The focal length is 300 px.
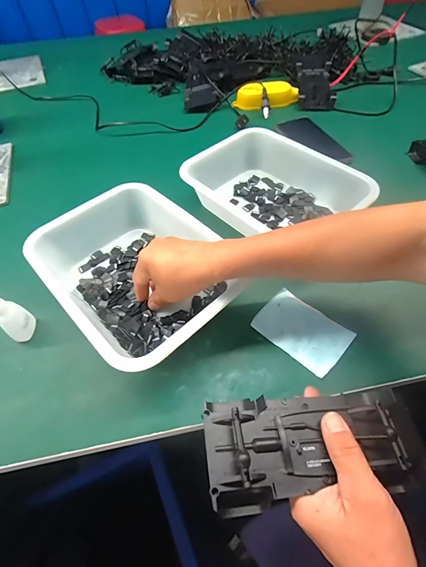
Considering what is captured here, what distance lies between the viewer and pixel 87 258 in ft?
1.439

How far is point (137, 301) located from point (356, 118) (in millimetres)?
620

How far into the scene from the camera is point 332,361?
0.336 meters

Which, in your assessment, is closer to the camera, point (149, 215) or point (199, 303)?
point (199, 303)

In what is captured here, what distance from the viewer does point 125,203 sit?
0.440 metres

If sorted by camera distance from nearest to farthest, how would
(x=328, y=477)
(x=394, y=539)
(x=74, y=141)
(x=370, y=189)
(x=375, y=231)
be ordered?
(x=394, y=539) → (x=328, y=477) → (x=375, y=231) → (x=370, y=189) → (x=74, y=141)

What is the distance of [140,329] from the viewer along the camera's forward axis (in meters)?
0.354

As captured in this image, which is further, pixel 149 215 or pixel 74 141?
pixel 74 141

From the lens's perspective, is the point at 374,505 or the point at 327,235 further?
the point at 327,235

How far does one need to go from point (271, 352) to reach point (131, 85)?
2.538ft

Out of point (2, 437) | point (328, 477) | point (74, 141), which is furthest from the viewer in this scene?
point (74, 141)

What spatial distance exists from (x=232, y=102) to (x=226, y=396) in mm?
643

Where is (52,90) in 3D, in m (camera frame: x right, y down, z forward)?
(-0.408, -0.491, 0.776)

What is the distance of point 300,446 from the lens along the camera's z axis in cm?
23.6

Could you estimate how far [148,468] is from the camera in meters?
0.550

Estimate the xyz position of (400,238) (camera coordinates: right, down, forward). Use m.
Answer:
(0.161, -0.039, 0.262)

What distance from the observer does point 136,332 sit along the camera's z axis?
13.90 inches

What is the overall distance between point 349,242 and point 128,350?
253 mm

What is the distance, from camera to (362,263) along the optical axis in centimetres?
28.4

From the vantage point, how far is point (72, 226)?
40.7 centimetres

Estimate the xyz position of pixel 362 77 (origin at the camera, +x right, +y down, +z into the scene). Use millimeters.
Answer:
(364, -504, 745)

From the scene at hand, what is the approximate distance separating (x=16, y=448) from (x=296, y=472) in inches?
10.58

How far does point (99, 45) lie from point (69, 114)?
1.348ft
